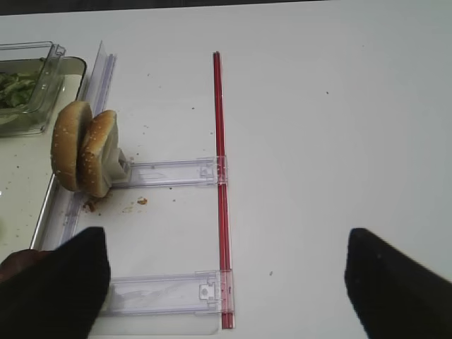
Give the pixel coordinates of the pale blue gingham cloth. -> No pale blue gingham cloth in view, so I can't say.
